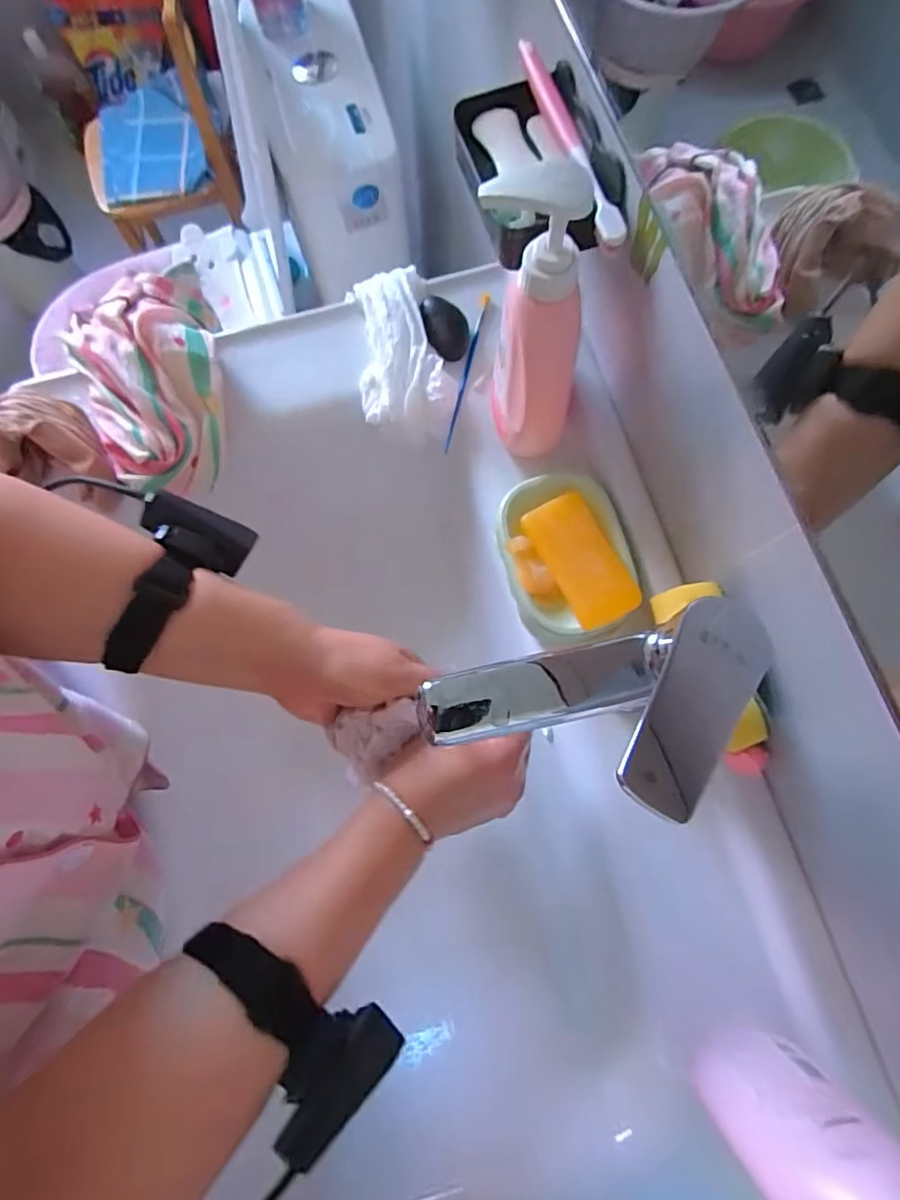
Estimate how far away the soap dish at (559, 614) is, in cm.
43.2
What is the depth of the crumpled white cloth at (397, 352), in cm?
50.2
